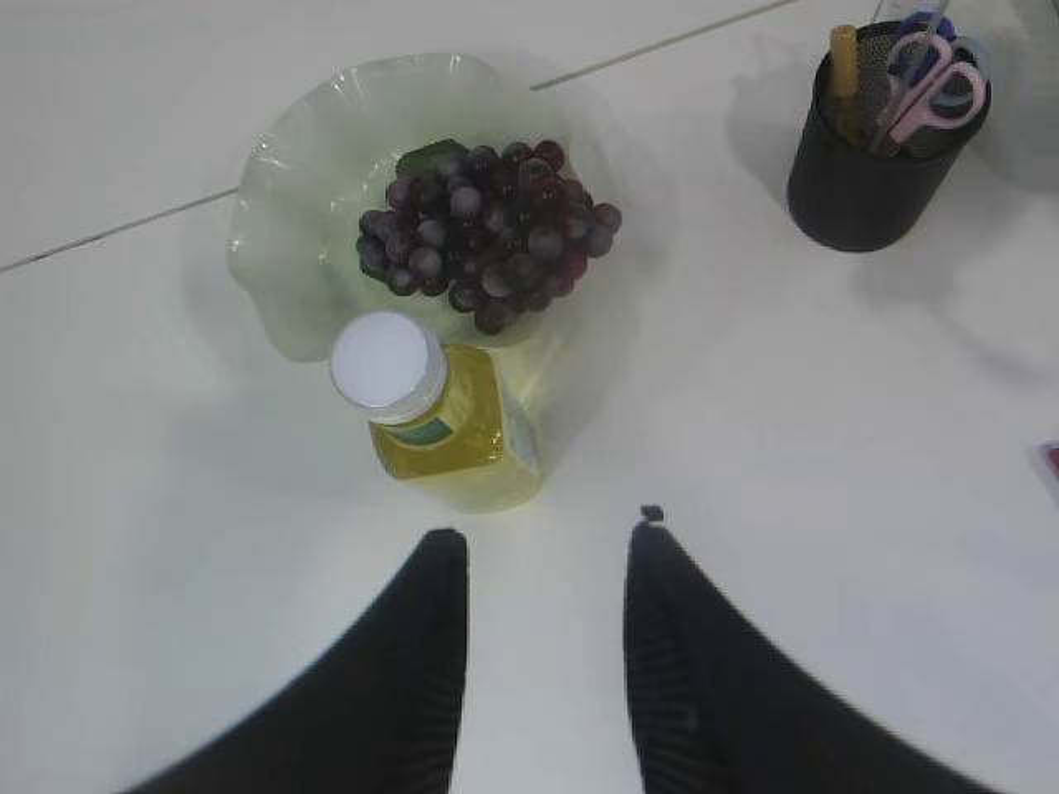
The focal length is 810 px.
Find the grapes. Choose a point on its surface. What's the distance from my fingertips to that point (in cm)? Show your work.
Where the fingertips would meet: pixel (549, 611), depth ≈ 12.0 cm
Grapes: pixel (479, 240), depth ≈ 46.4 cm
Forward = object depth - fingertip depth = 46.4 - 12.0 = 34.4 cm
Right of the fingertips ≈ -3.3 cm
Down from the fingertips ≈ -11.0 cm
Straight-line distance = √(forward² + right² + down²) = √(34.4² + (-3.3)² + (-11.0)²) = 36.3 cm
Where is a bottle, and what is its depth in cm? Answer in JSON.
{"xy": [432, 407], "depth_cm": 31.6}
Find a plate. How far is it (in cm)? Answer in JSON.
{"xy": [273, 184], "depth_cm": 52.4}
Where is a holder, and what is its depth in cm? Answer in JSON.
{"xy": [877, 151], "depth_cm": 43.7}
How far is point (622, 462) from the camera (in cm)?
47.6
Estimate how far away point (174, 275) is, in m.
0.569
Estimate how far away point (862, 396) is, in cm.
46.5
